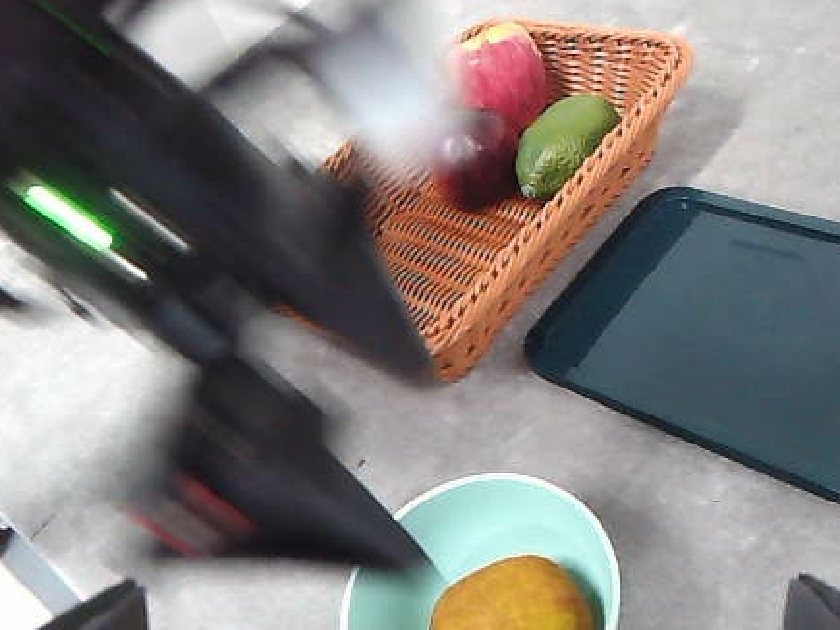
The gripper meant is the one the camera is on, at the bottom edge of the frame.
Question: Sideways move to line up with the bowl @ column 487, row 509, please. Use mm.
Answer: right: 10

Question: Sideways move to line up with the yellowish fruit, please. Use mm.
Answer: right: 19

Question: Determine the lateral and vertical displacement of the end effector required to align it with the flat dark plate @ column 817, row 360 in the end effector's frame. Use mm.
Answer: right: 179, down: 72

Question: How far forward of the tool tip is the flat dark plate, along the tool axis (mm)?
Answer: 316

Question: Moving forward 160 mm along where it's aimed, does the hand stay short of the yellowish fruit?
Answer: Yes.

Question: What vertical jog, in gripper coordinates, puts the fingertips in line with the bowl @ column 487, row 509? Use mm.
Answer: down: 130

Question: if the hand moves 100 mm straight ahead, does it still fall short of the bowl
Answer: Yes.

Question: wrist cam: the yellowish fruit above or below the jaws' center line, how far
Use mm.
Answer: down: 147

